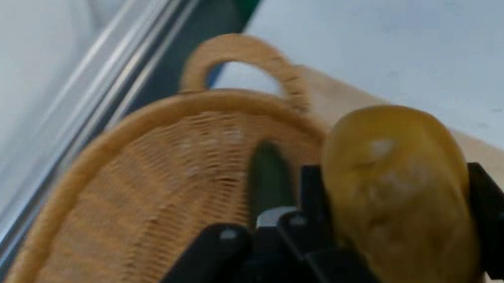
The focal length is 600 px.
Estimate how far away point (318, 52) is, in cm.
61.6
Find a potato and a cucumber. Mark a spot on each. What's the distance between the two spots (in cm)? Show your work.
Potato: at (400, 195), depth ≈ 14.8 cm
Cucumber: at (271, 177), depth ≈ 47.4 cm
Gap in the image plane ≈ 5.6 cm
Depth gap = 47.4 − 14.8 = 32.6 cm
Total distance = √(gap in the image plane² + depth gap²) = √(5.6² + 32.6²) = 33.1 cm
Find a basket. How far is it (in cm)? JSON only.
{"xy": [140, 193], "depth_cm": 51.3}
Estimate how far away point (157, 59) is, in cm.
73.1
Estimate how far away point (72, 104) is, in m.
0.663
